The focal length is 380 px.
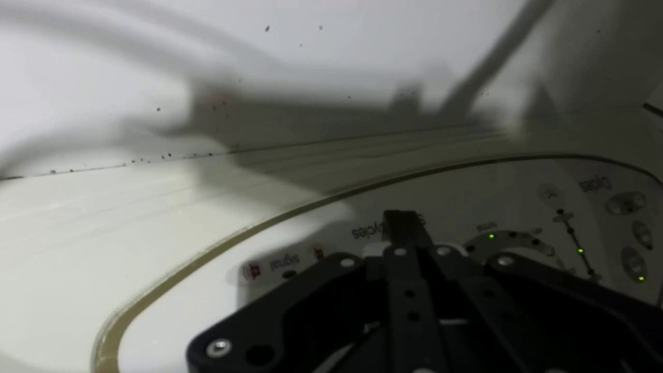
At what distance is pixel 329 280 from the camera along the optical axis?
0.359 feet

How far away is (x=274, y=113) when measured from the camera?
0.560ft

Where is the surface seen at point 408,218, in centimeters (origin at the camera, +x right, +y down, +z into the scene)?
(3.1, 1.2, 15.6)

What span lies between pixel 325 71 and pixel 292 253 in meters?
0.081

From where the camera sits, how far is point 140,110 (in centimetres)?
14.4

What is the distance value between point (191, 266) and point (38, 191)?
0.207 ft

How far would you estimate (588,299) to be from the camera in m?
0.101

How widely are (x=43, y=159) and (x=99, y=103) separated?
0.100ft

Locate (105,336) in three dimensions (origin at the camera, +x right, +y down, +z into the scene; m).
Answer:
(-0.079, 0.051, 0.131)

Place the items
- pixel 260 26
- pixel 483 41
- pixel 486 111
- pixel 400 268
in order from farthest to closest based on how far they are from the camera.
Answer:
pixel 486 111, pixel 483 41, pixel 260 26, pixel 400 268

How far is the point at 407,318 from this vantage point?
8.8 centimetres

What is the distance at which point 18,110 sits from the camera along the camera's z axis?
12.6cm

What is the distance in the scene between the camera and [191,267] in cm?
15.0

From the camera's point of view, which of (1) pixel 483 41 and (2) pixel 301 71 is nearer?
(2) pixel 301 71

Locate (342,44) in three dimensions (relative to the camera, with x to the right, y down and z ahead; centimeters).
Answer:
(0.4, -6.2, 16.3)

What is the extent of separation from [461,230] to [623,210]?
5.40 inches

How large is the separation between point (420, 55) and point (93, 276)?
6.66 inches

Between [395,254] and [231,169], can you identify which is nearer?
[395,254]

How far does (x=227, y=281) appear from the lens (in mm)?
151

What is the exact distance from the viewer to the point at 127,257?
5.67 inches

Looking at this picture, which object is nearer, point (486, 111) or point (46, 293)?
point (46, 293)

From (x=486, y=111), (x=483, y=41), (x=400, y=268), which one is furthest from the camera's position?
(x=486, y=111)

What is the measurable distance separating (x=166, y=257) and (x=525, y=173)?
0.208 m
